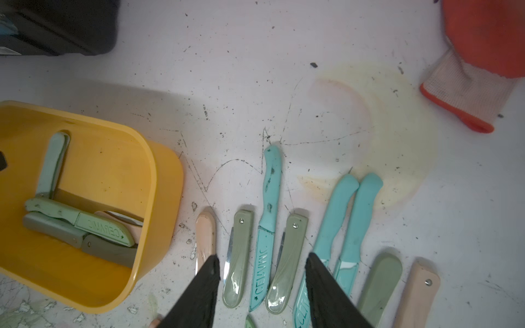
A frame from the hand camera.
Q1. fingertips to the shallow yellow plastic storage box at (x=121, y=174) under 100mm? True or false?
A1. False.

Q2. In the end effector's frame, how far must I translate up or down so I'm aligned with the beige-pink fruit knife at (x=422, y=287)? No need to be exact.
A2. 86mm down.

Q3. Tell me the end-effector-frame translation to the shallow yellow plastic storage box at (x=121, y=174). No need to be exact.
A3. 184mm left, 35mm down and 145mm forward.

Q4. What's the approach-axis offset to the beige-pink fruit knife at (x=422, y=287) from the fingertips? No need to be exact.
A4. 42mm.

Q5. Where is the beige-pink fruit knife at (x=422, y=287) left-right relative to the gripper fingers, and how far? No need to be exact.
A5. 149mm right.

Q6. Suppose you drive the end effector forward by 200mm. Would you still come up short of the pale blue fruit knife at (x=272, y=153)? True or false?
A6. False.

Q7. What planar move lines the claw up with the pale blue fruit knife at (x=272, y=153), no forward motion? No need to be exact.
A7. 12mm right and 5mm up.

